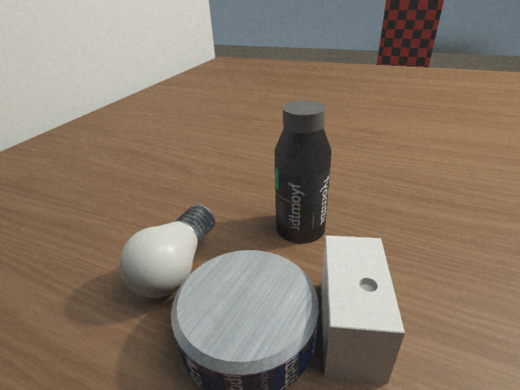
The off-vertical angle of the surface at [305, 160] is 19 deg.
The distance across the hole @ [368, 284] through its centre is 0.4 in.
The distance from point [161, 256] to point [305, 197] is 4.4 in.
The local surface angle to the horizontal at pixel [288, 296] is 0 deg.
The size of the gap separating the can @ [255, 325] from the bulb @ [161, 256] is 0.3 in.
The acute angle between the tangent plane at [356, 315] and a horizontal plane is 0 deg.
